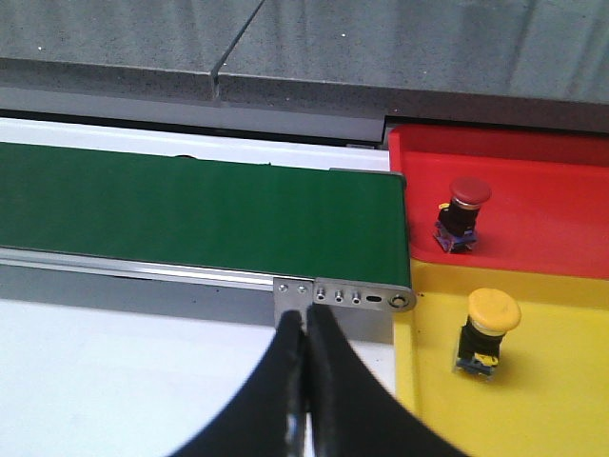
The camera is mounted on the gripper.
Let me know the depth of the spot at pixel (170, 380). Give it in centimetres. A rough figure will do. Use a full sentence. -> Looking through the camera, the spot at pixel (170, 380) is about 38 cm away.
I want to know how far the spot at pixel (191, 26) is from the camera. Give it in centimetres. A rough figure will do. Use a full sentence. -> Relative to the camera, the spot at pixel (191, 26) sits at a depth of 72 cm.
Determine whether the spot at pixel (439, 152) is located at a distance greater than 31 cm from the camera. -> yes
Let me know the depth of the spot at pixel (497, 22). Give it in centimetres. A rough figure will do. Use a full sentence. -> The camera is separated from the spot at pixel (497, 22) by 76 cm.
